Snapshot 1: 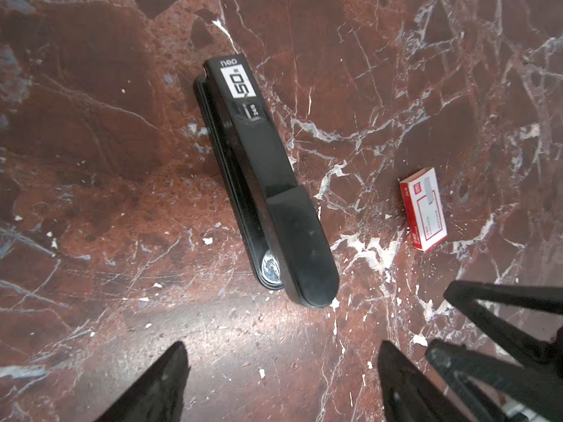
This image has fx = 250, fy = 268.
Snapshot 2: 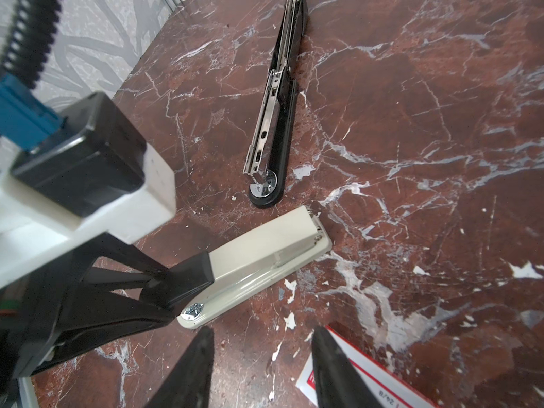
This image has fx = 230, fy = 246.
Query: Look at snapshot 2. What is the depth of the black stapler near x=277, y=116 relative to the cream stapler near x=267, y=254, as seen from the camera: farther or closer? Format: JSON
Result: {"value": "farther"}
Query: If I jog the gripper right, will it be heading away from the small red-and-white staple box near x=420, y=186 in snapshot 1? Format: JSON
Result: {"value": false}
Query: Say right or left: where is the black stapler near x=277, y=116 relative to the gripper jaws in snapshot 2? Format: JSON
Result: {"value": "right"}
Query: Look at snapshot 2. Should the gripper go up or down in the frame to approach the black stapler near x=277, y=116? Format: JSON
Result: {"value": "up"}
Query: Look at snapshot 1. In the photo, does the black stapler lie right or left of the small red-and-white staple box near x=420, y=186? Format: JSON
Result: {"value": "left"}
